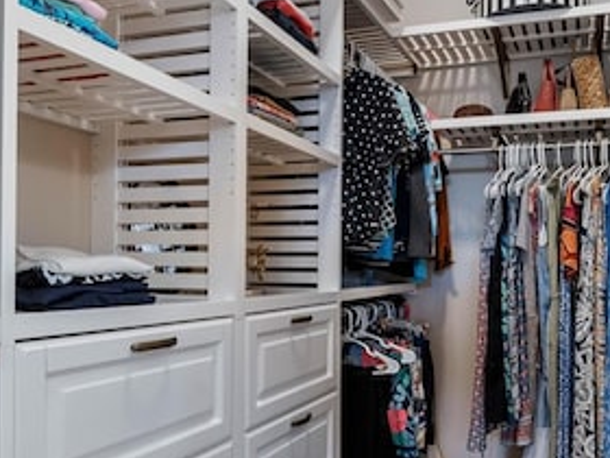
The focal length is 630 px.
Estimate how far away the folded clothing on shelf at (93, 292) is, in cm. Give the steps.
Edge pixels: (15, 296), (153, 291)
Actual span ~ 23.5 cm
Apparent span = sqrt((153 - 15)**2 + (296 - 291)**2) = 138 px
Depth = focal length * actual span / apparent span = 630 * 23.5 / 138 = 107.3 cm
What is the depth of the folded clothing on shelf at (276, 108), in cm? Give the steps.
Edge pixels: (247, 97), (298, 120)
Actual span ~ 15.9 cm
Apparent span = sqrt((298 - 247)**2 + (120 - 97)**2) = 56 px
Depth = focal length * actual span / apparent span = 630 * 15.9 / 56 = 178.9 cm
